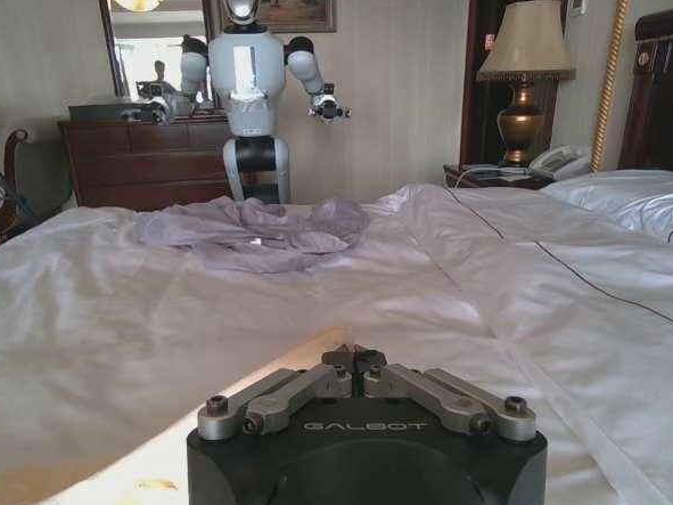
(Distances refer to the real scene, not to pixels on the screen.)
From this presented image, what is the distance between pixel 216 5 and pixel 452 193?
96.92 inches

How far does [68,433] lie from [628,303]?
0.719 metres

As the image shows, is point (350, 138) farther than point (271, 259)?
Yes

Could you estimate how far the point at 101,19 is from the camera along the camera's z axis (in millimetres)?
2879

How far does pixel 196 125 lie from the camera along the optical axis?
2774mm

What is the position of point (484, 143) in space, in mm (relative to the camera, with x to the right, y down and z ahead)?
(1108, -819, 3358)

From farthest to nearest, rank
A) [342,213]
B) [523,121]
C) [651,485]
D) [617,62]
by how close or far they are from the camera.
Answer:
[523,121]
[617,62]
[342,213]
[651,485]

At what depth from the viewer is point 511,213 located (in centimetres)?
114.5

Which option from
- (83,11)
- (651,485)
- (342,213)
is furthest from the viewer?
(83,11)

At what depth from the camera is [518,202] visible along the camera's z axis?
125.9 centimetres

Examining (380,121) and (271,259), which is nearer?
(271,259)

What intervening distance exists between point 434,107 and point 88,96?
2467 millimetres

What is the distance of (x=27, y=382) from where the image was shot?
1.773ft

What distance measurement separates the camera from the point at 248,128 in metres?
1.776

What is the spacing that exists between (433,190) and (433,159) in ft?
7.568

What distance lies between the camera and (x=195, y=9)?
292.7 cm

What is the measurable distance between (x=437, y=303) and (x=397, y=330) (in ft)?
0.368

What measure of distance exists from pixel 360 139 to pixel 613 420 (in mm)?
3133

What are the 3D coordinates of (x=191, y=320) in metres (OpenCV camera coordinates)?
(-0.234, 0.111, 0.716)

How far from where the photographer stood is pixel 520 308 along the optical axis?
658 millimetres

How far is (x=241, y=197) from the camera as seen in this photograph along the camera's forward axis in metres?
2.081

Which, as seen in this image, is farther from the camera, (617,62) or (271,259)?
(617,62)

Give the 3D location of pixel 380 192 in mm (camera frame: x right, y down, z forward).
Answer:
(351, -477, 3546)
